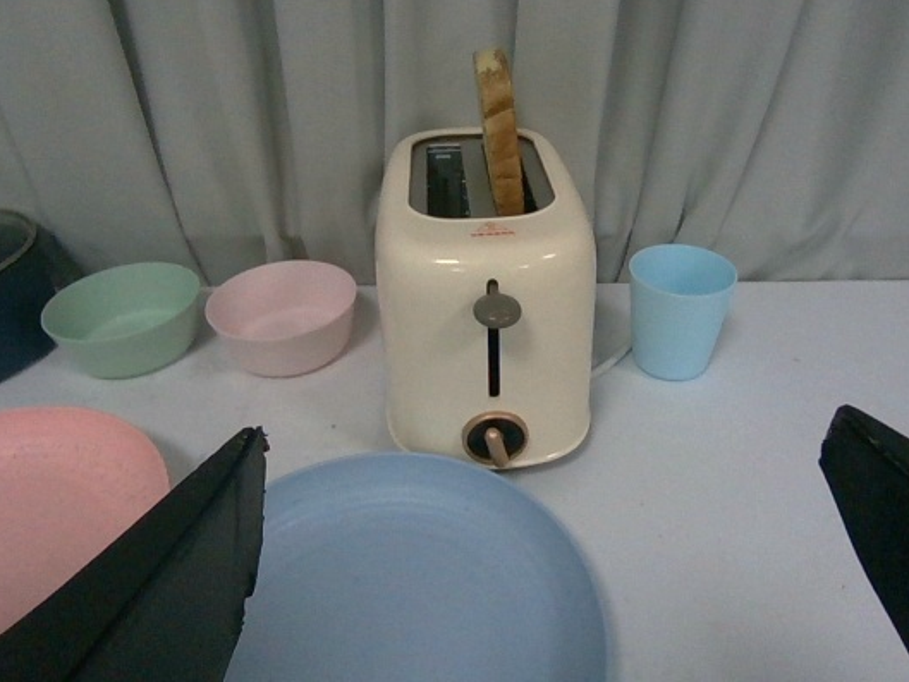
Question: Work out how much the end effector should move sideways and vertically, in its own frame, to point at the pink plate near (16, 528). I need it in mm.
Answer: The gripper should go 273 mm left and 260 mm down.

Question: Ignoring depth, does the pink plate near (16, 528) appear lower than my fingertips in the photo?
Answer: Yes.

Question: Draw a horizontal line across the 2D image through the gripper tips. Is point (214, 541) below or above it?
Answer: Point (214, 541) appears below the gripper tips in the 2D image.

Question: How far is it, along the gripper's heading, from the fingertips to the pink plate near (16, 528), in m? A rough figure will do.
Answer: About 0.20 m.

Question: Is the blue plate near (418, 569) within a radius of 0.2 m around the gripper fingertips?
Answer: No.

